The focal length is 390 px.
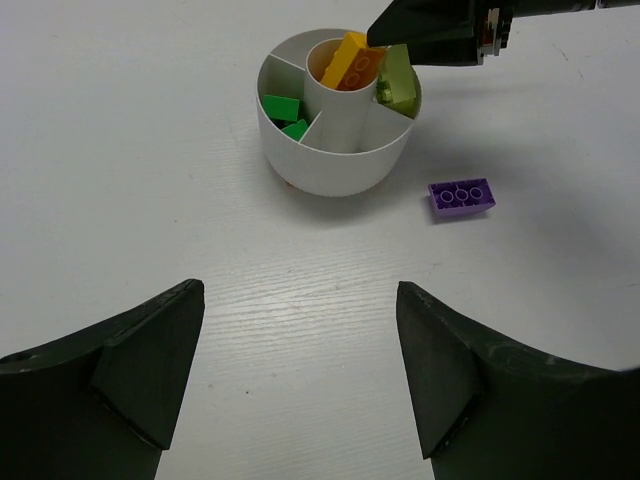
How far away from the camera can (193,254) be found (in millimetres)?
380

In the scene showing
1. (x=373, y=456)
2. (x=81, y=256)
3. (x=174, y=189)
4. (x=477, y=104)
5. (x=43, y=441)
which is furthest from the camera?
(x=477, y=104)

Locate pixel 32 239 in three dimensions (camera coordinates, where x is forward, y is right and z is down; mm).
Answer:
(376, -271, -4)

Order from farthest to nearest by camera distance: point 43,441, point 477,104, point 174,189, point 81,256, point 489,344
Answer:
point 477,104
point 174,189
point 81,256
point 489,344
point 43,441

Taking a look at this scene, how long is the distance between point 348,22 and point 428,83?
0.139m

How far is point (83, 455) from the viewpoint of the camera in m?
0.074

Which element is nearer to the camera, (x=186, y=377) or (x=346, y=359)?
(x=186, y=377)

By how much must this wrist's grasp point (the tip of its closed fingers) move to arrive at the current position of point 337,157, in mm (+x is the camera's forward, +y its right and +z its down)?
(177, 26, -88)

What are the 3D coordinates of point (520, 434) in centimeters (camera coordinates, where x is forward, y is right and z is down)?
(6.1, 3.3, 3.0)

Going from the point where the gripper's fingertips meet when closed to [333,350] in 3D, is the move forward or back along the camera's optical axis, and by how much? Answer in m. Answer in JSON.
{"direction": "forward", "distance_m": 0.203}

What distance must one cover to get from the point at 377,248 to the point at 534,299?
16.1cm

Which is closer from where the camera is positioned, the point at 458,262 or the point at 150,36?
the point at 458,262

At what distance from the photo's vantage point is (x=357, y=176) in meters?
0.356

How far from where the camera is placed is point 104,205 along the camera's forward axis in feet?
1.293

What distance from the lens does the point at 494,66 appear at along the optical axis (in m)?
0.503

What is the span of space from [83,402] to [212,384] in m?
0.281

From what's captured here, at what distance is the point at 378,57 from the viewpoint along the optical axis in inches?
12.54

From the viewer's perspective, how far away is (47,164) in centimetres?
40.9

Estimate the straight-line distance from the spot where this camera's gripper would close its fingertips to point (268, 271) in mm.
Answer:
231

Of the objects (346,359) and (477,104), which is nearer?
(346,359)

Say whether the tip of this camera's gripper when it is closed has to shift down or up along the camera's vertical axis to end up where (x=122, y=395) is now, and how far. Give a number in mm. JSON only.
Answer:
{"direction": "down", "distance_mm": 17}

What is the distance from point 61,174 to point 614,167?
0.615 meters

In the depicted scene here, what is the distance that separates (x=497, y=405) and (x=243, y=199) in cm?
36.2

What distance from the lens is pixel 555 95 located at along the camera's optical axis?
48.9cm

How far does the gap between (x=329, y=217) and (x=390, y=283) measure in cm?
9.1

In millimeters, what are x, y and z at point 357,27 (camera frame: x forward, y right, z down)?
(516, 59, -286)

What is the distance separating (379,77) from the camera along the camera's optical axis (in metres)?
0.333
